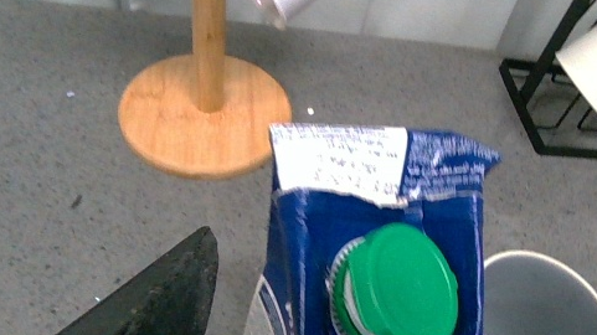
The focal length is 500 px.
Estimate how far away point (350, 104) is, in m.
0.45
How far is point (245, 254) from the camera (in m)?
0.33
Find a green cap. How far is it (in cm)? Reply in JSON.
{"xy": [395, 285], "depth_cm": 10.8}
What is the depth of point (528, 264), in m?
0.26
